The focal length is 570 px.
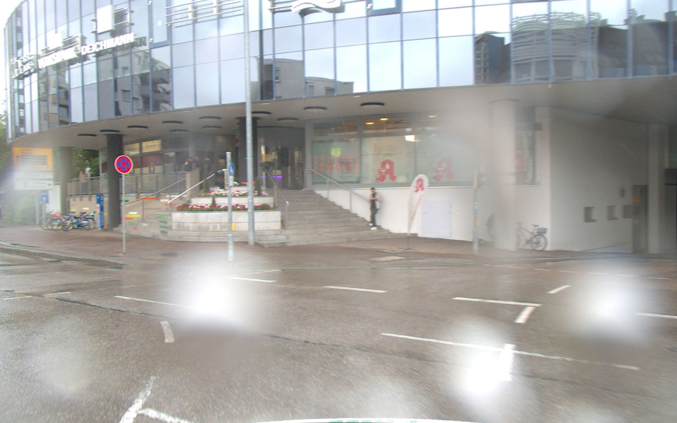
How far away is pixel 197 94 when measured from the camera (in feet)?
73.6

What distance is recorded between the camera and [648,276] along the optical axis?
14.6 metres

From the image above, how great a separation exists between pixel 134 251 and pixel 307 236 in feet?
21.2

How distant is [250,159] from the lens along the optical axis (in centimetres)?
2071

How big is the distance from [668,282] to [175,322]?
35.9 feet

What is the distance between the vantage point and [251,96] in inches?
821

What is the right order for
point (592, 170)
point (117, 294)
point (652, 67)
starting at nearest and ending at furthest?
1. point (117, 294)
2. point (652, 67)
3. point (592, 170)

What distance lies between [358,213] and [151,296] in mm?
15258

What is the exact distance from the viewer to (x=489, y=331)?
7.41 m

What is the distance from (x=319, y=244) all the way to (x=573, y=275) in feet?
32.9

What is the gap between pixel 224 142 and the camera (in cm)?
3159

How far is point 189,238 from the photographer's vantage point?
72.3ft

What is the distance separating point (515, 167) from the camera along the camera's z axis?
21807mm

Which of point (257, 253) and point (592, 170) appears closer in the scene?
point (257, 253)

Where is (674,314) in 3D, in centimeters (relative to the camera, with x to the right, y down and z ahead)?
(490, 151, 843)

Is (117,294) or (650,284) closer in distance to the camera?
(117,294)

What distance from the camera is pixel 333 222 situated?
24192mm

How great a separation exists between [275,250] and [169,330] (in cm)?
1267

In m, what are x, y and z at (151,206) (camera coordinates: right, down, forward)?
(-9.90, -0.10, 29.29)

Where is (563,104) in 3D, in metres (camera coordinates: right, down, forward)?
(8.75, -3.94, 22.73)

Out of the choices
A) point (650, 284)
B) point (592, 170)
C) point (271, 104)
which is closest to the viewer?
point (650, 284)

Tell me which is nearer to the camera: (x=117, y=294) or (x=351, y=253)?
(x=117, y=294)

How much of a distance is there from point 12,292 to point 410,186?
97.1 feet
